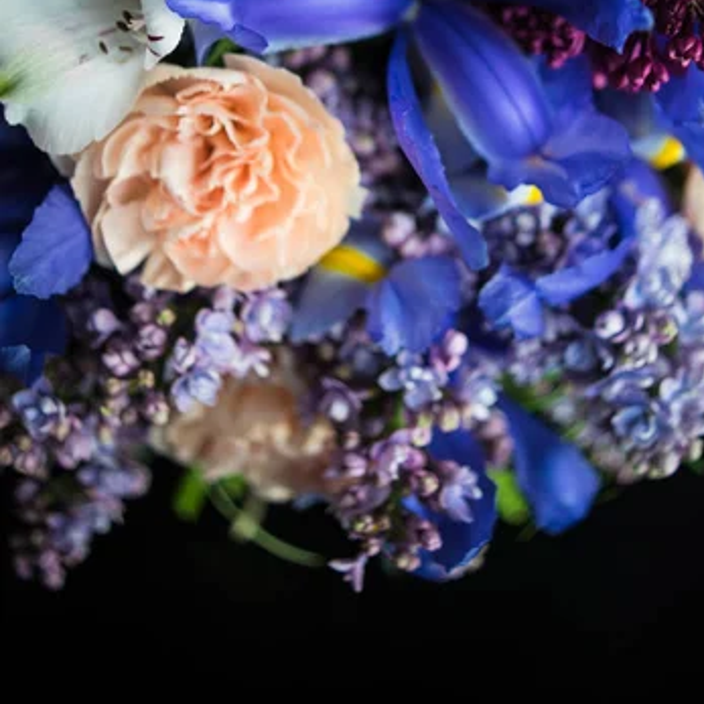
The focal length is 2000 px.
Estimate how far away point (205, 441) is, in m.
0.505
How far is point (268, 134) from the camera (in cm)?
43.4
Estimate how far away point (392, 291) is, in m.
0.463
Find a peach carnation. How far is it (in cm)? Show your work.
Location: (220, 179)
Endpoints: (80, 201), (354, 157)
Apparent size = sqrt((354 - 80)^2 + (201 - 157)^2) = 278 px
Actual size: about 6.1 cm
Distance = focal length * actual size / apparent size = 2000 * 6.1 / 278 = 43.9 cm
